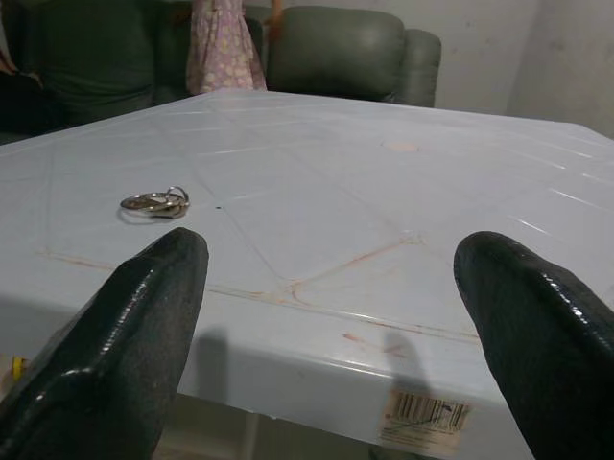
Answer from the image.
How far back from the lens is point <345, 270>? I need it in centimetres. Approximately 23 cm
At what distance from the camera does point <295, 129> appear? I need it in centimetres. Approximately 56 cm
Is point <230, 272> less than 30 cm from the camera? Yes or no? Yes
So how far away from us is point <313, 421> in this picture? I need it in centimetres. Approximately 17 cm
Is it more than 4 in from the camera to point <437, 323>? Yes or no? Yes
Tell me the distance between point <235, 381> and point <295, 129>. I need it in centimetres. Approximately 44 cm
